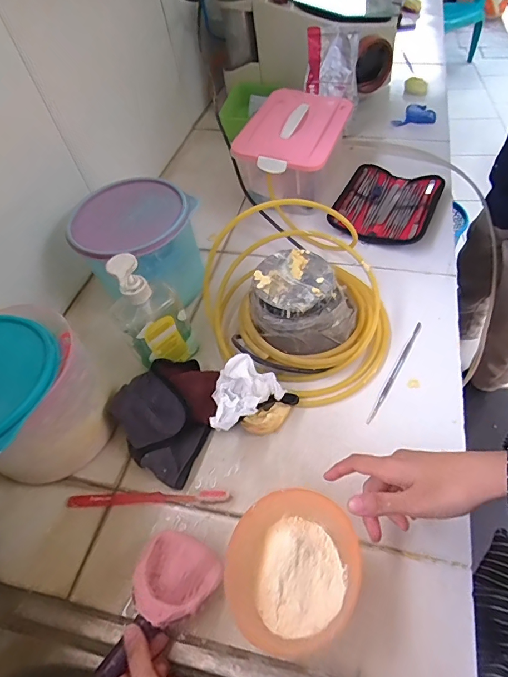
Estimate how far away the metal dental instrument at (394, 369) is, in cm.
57.2
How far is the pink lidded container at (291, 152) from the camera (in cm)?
81.1
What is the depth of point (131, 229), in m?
0.566
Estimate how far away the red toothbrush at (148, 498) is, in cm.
48.2
